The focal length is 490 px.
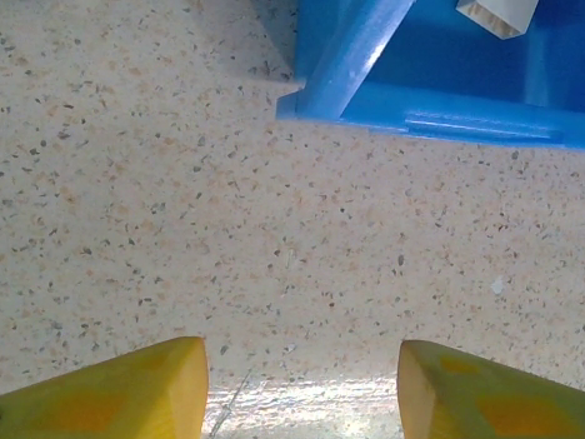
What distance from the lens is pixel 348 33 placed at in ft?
0.418

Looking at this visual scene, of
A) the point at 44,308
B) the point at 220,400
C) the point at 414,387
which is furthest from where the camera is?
the point at 220,400

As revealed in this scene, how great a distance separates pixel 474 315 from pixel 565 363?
0.077 m

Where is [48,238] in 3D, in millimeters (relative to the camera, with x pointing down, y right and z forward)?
(7, -96, 191)

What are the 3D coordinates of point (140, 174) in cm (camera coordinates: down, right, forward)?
(-1.9, -6.2, 19.8)

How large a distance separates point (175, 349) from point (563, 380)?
28.3 centimetres

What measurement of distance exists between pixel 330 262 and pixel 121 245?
0.307ft

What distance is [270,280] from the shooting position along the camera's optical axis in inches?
8.79

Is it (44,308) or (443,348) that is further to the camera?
(44,308)

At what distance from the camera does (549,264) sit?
10.79 inches

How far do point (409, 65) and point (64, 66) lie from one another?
0.150 meters

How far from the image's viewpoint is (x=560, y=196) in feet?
0.884

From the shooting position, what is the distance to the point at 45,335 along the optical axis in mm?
197

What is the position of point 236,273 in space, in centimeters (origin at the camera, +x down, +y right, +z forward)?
(2.3, -2.5, 21.8)

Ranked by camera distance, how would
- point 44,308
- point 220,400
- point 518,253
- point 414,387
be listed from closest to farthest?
point 414,387 → point 44,308 → point 220,400 → point 518,253

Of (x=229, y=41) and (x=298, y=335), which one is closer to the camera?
(x=229, y=41)

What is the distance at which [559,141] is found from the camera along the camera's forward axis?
194mm

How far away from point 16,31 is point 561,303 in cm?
30.3

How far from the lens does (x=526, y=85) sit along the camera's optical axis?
242mm

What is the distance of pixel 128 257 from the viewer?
202 mm

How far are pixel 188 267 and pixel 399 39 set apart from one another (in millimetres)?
141

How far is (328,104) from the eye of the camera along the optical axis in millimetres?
153
